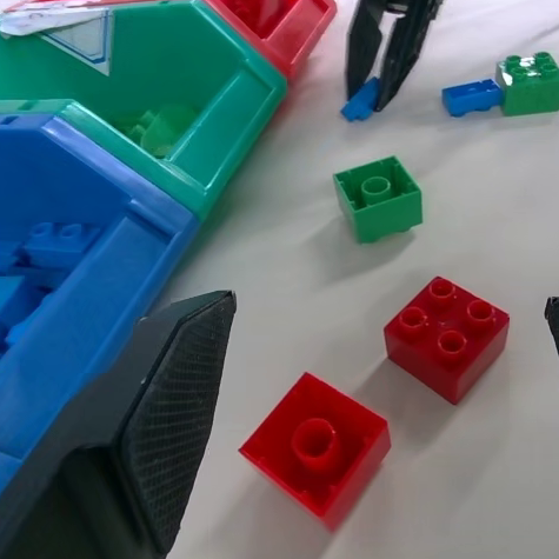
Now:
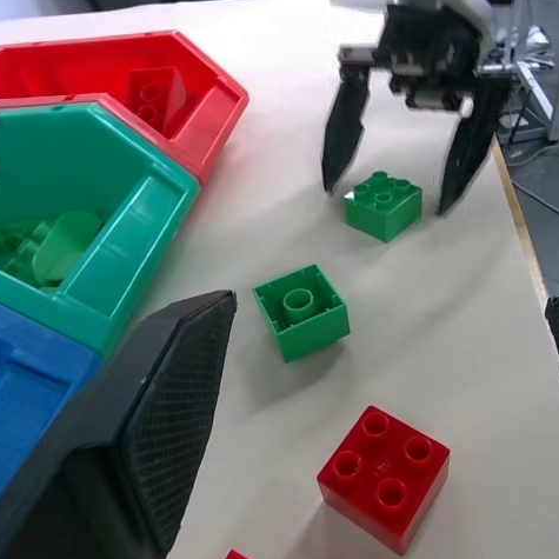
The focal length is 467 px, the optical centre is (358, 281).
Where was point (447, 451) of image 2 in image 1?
[507, 318]
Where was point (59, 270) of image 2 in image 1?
[162, 150]
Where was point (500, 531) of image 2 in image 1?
[552, 398]
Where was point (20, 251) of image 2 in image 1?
[130, 132]
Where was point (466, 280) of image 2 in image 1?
[543, 184]
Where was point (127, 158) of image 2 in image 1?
[224, 53]
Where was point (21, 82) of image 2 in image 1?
out of view
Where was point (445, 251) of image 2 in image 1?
[524, 157]
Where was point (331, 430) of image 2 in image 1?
[398, 303]
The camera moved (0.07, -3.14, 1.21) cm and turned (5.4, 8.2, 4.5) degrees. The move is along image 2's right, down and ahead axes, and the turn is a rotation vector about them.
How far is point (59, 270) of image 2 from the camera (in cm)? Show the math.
In image 1: (162, 150)
Lens distortion: small
Without the rotation = (162, 150) rotated by (-5.4, -8.2, -4.5) degrees = (74, 208)
Disparity in y = 208 - 270 = -62 px
Pixels from centre = 208 - 281 = -73 px
Depth = (focal length · move down - pixels from centre · move ahead) / disparity = (467 · (-3.14) - (-73) · 1.21) / (-62) = (-1466.38 - (-88.33)) / (-62) = -1378.05 / (-62) = 22.2 cm
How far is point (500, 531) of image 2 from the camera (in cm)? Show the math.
In image 1: (552, 398)
Lens distortion: small
Without the rotation = (552, 398) rotated by (-5.4, -8.2, -4.5) degrees = (491, 426)
Disparity in y = 426 - 531 = -105 px
Pixels from centre = 426 - 281 = 145 px
Depth = (focal length · move down - pixels from centre · move ahead) / disparity = (467 · (-3.14) - 145 · 1.21) / (-105) = (-1466.38 - 175.45) / (-105) = -1641.83 / (-105) = 15.6 cm
